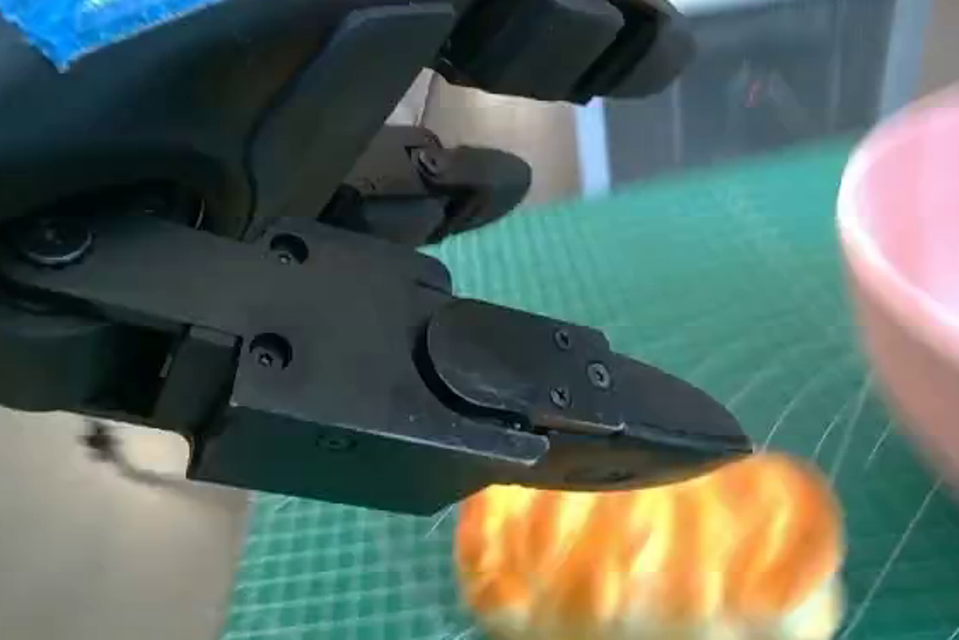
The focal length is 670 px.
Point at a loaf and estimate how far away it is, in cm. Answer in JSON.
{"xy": [652, 562], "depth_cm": 18.4}
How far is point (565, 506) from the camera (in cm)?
19.9
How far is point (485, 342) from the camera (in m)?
0.082
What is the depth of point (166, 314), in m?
0.064
